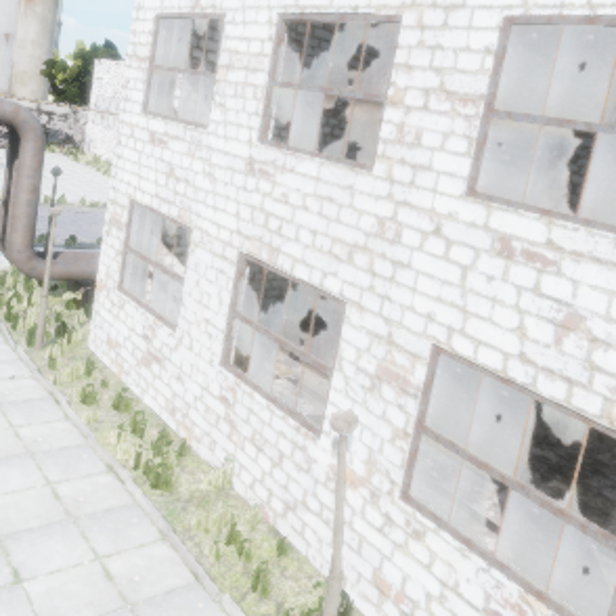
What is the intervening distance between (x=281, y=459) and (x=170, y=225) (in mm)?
7873

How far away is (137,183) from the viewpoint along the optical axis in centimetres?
1455

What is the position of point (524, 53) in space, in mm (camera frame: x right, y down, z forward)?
(5929, -6979, 17252)

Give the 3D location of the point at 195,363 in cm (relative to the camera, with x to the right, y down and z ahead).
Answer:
(-204, 95, 1280)

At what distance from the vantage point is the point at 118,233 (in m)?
15.3

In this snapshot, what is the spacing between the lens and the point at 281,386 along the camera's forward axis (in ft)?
44.1

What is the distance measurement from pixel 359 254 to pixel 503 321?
8.18ft

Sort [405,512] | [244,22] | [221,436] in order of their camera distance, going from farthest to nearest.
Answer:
1. [221,436]
2. [244,22]
3. [405,512]

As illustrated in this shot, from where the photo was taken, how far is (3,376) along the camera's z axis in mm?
14445

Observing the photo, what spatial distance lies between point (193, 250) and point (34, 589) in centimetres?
604

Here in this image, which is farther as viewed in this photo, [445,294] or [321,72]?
[321,72]

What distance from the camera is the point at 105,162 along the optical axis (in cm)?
5082

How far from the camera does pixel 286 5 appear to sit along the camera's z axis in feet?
33.9

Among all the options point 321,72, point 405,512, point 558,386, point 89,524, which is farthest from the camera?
point 321,72

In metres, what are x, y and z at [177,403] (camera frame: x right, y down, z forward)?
(-2.47, 1.74, 13.38)

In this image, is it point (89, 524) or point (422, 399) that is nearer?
point (422, 399)

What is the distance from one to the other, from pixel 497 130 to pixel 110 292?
437 inches

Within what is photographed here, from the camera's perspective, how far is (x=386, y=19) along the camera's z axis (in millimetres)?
8702

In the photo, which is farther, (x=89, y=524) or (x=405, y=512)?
(x=89, y=524)

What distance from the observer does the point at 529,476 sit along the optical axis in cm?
1320

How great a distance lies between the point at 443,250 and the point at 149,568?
19.3 ft

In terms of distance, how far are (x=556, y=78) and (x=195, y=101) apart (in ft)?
30.4

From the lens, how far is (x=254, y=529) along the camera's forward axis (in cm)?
1077
